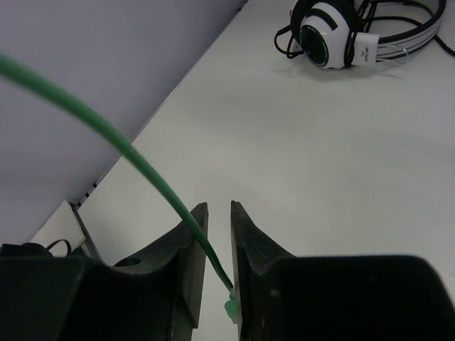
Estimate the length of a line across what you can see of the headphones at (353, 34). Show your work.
True size ≈ 22.0 cm
Opposite edges: (276, 34), (436, 34)
Size in pixels = 436 − 276 = 160 px
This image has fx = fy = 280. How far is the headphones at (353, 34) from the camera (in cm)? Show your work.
Depth = focal length × true size ÷ size in pixels = 280 × 22.0 ÷ 160 = 38.5 cm
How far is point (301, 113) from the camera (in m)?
0.431
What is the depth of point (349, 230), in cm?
30.8
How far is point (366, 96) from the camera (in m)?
0.385
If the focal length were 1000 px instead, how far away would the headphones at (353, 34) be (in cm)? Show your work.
Depth = focal length × true size ÷ size in pixels = 1000 × 22.0 ÷ 160 = 137.5 cm
